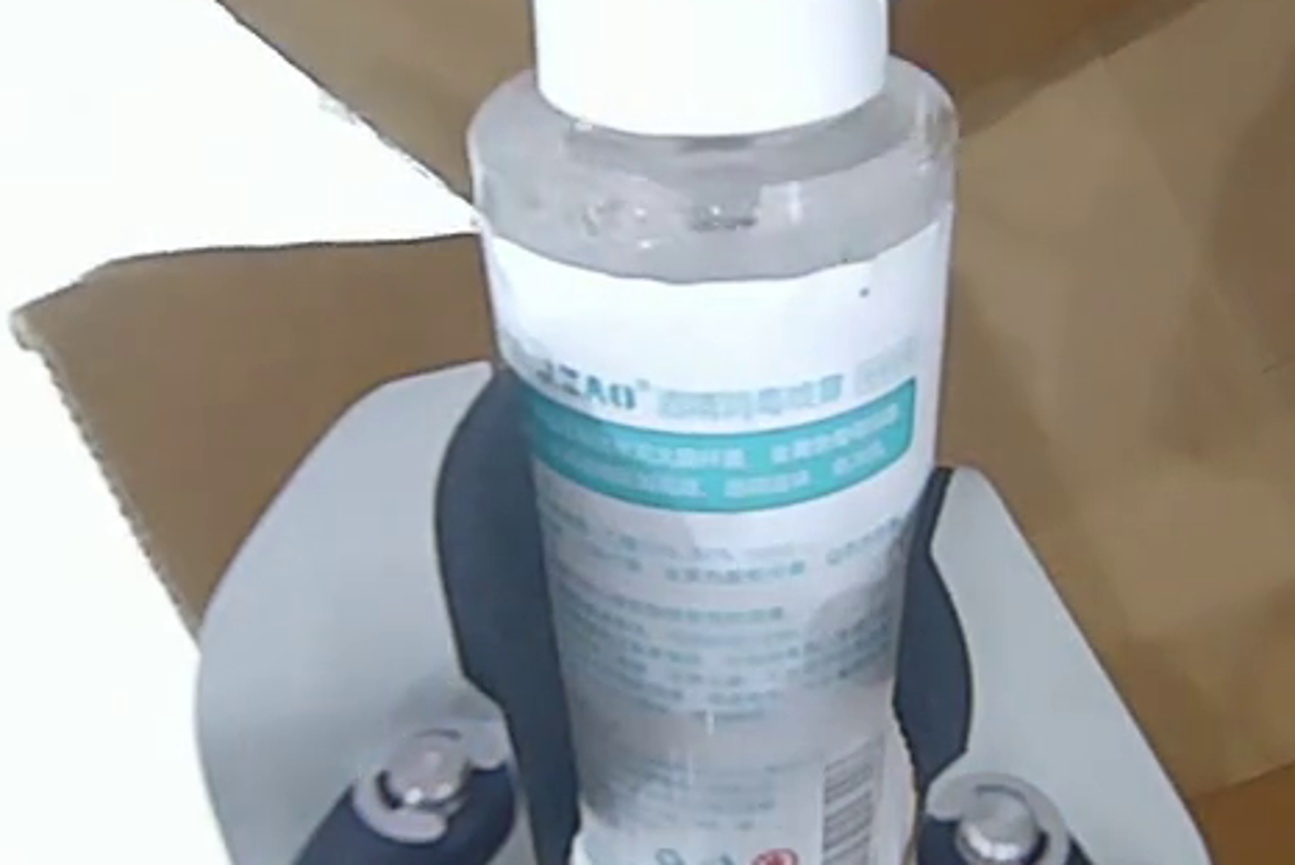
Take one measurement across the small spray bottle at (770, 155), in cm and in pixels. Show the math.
True size ≈ 3.9 cm
Endpoints: (470, 142), (951, 163)
Size in pixels = √((951 − 470)² + (163 − 142)²) = 481 px
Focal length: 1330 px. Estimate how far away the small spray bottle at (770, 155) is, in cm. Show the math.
Depth = focal length × true size ÷ size in pixels = 1330 × 3.9 ÷ 481 = 10.8 cm
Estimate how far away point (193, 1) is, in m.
0.460
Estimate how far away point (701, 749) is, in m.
0.129
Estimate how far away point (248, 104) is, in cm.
46.1
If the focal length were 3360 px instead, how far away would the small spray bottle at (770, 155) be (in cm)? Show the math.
Depth = focal length × true size ÷ size in pixels = 3360 × 3.9 ÷ 481 = 27.2 cm
